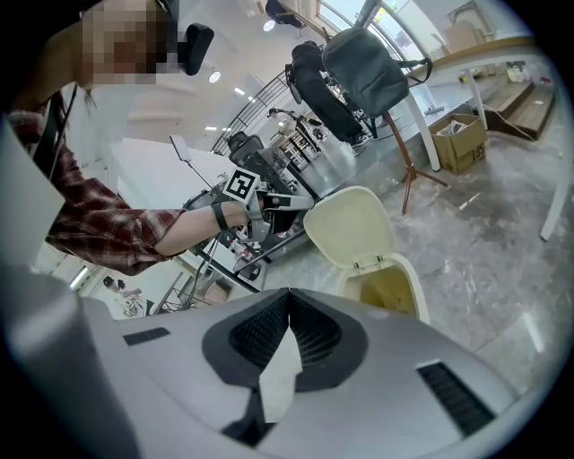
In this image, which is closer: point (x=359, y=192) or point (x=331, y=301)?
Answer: point (x=331, y=301)
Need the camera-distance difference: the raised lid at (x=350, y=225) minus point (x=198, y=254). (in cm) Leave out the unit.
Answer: -70
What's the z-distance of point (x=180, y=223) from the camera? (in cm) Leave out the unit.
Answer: 28
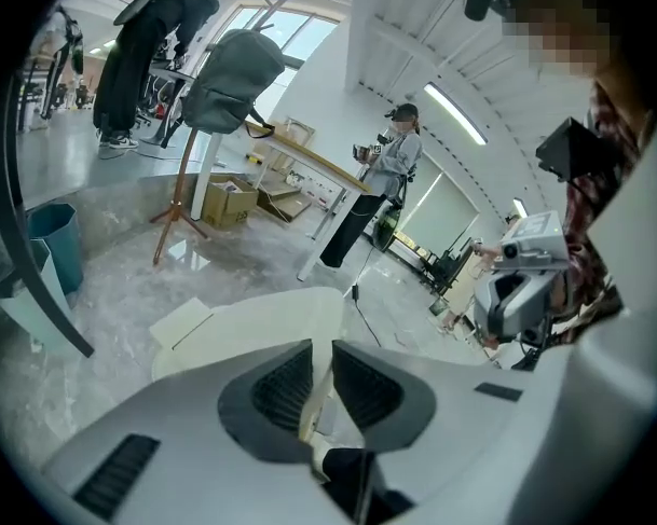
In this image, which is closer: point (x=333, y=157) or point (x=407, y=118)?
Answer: point (x=407, y=118)
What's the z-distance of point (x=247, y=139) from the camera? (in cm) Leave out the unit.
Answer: 287
